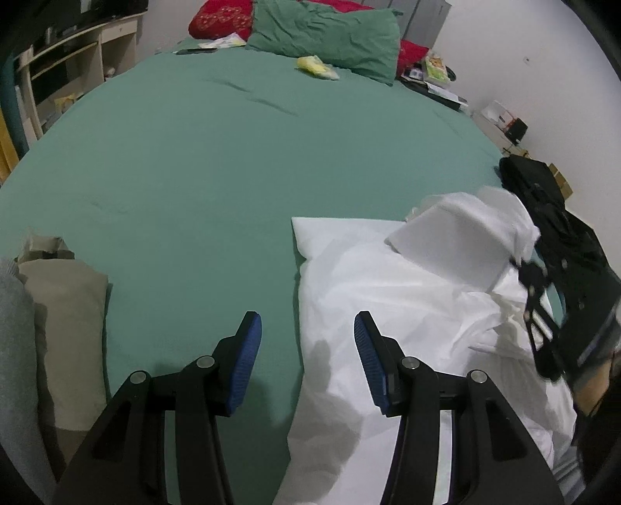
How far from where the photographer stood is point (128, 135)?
0.257 meters

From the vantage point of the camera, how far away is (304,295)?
185 millimetres

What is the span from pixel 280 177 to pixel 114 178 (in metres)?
0.209

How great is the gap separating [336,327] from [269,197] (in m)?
0.150

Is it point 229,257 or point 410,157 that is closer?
point 229,257

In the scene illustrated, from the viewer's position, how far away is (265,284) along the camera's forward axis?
0.196 m

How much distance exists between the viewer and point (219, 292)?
0.182 m

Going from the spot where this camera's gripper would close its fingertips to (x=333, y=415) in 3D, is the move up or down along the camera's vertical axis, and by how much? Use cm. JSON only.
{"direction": "down", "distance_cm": 7.6}

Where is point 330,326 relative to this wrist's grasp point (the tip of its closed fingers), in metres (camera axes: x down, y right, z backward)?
(0.020, 0.019, -0.045)

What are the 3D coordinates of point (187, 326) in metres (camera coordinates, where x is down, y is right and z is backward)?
(0.055, -0.089, -0.161)

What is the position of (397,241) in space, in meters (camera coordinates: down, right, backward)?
(-0.013, 0.090, -0.225)

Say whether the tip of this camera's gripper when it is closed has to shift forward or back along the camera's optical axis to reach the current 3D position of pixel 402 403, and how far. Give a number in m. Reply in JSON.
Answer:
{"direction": "back", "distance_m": 0.068}

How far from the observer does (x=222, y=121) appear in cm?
31.3

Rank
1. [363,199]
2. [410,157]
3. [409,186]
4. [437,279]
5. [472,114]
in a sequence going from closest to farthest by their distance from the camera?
[437,279] → [363,199] → [409,186] → [410,157] → [472,114]

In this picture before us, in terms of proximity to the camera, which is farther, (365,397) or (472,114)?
(472,114)

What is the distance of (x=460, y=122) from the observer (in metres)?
0.726

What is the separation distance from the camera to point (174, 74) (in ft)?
1.362

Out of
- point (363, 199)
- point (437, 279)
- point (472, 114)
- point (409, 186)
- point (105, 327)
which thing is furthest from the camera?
point (472, 114)

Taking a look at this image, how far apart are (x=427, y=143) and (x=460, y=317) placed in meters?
0.422

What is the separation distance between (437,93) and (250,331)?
1.216 m

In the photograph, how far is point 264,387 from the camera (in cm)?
15.2

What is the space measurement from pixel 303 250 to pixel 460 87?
6.796 feet

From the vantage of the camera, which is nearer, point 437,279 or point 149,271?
point 149,271

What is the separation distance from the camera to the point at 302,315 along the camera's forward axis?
17.7 cm

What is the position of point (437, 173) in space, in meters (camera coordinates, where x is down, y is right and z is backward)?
(-0.152, 0.248, -0.383)

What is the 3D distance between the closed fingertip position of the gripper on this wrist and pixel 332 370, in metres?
0.057

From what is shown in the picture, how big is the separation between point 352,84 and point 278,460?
806mm
